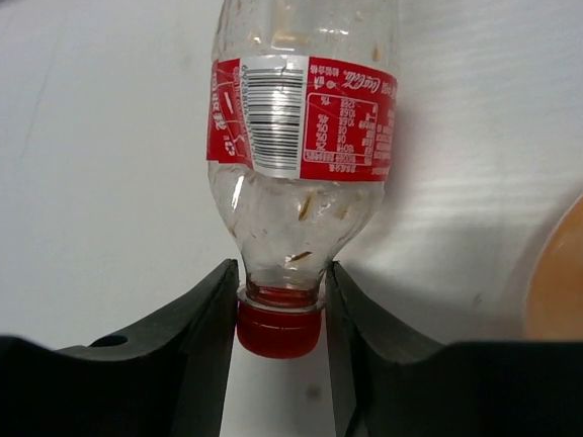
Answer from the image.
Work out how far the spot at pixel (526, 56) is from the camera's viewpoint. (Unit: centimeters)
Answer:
14 centimeters.
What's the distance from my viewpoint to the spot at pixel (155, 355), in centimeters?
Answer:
6 centimeters.
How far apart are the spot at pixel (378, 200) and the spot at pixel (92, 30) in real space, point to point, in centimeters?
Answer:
19 centimeters.
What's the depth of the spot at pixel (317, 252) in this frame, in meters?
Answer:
0.12 meters.
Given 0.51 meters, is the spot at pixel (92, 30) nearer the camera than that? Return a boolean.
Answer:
True
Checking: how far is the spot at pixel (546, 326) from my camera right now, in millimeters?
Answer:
126 millimeters.
